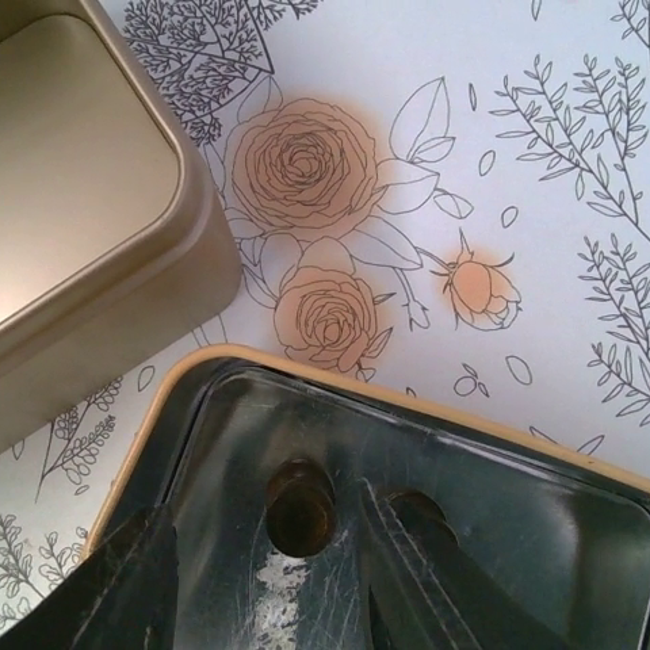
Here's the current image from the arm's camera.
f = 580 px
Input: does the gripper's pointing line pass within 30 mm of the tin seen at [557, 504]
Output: No
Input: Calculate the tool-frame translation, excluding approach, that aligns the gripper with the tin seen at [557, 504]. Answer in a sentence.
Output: You'd move 65 mm right and 23 mm down.
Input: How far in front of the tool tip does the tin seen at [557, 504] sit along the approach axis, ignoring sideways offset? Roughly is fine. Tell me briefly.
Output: 35 mm in the pointing direction.
